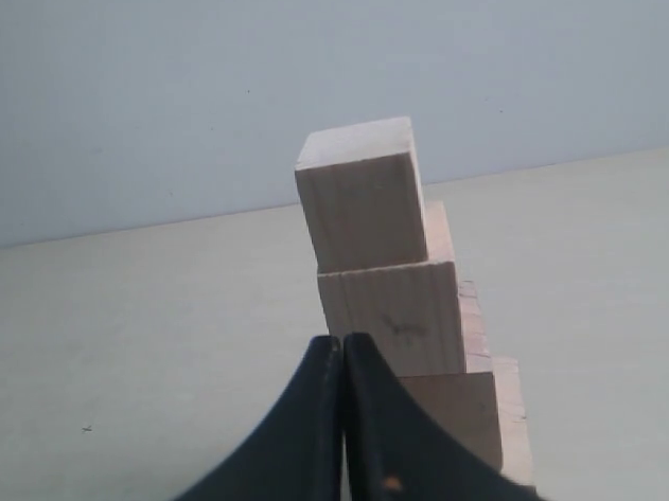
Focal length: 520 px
Question: Estimate the camera's range to the top cube at (362, 197). I need it in inches.
Answer: 6.6

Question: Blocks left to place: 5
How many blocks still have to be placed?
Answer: 5 blocks

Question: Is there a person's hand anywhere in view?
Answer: No, none visible.

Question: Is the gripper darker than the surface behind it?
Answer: Yes, the gripper is nearly black while the surface is pale.

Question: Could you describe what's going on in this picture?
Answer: Pale, wood-like blocks are stacked in a slightly staggered tower on a light, plain surface. A dark, pointed gripper reaches in from the bottom edge, in front of the lower part of the stack. Behind it all is a plain bluish-grey background.

